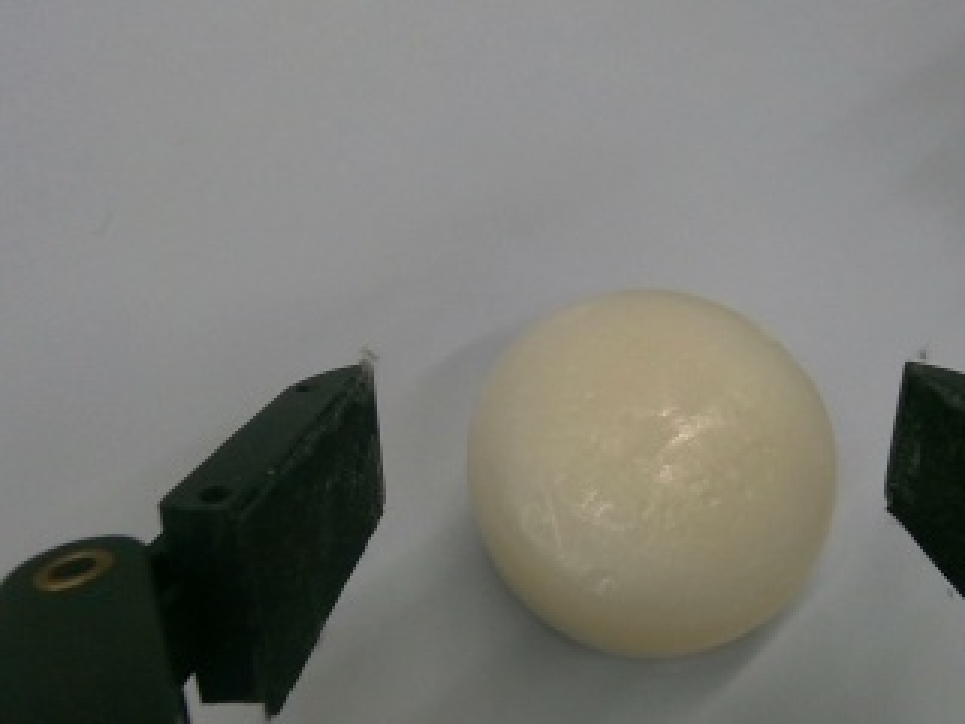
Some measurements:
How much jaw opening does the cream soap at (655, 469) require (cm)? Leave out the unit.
6.7

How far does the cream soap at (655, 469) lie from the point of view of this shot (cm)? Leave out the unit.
10.6

